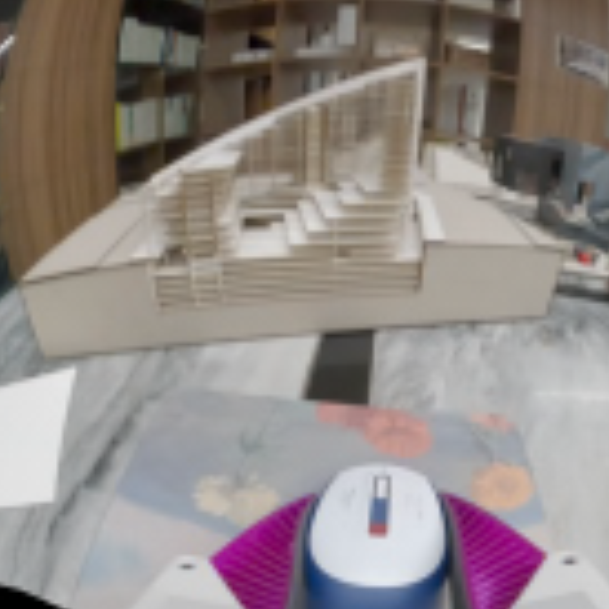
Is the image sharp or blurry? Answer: The image is rather blurry, with little fine detail.
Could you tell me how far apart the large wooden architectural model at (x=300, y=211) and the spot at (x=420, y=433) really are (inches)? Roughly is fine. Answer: 9 inches
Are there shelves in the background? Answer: Yes, there are shelves in the background.
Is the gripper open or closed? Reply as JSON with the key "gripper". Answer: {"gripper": "open"}
